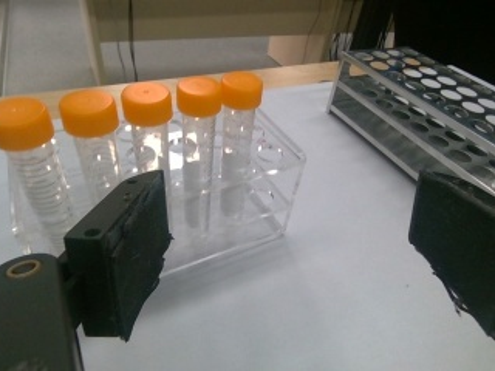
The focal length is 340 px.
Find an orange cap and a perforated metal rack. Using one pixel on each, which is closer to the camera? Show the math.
Orange cap: pixel (17, 121), depth ≈ 11.8 cm
Perforated metal rack: pixel (406, 119), depth ≈ 32.0 cm
Compare the depths: 11.8 < 32.0
Answer: orange cap
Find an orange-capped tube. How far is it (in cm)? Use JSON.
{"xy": [87, 105], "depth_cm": 13.1}
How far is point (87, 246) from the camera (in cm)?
6.2
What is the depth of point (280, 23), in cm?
161.7
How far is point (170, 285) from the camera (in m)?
0.21
